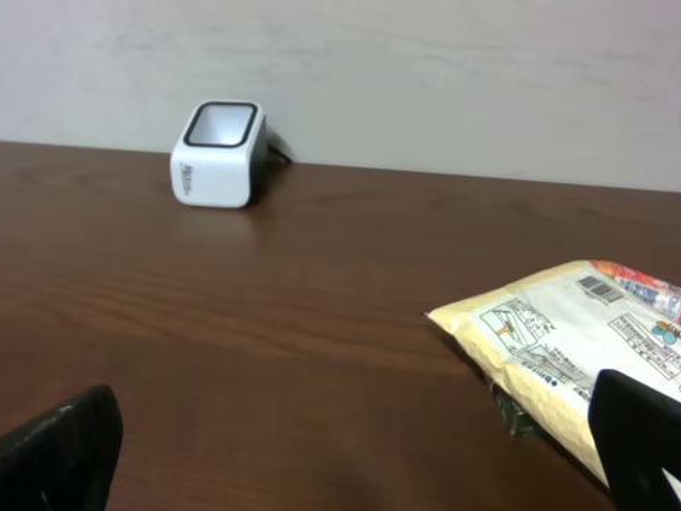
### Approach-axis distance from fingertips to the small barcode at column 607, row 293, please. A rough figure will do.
approximately 19 centimetres

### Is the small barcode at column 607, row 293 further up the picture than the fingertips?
yes

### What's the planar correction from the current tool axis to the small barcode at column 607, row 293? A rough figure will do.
right: 17 centimetres; down: 8 centimetres

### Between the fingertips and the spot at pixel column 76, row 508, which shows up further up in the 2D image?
the fingertips

